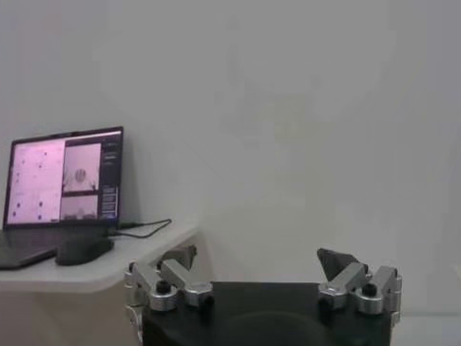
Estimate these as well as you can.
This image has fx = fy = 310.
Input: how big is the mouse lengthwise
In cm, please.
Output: approx. 8.9 centimetres
